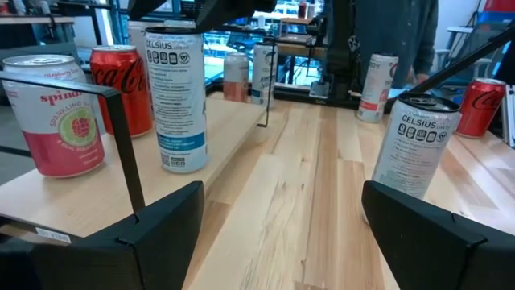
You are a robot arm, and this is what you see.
Say whether the black-topped can seen at <424, 115> is less than 40 cm from the pincer tips.
Yes.
Would you say the white can seen at <174, 43> is less than 8.9 cm from the gripper's fingertips?
No.
Fingertips: closer than 55 cm to the pink can seen at <54, 113>?
Yes.
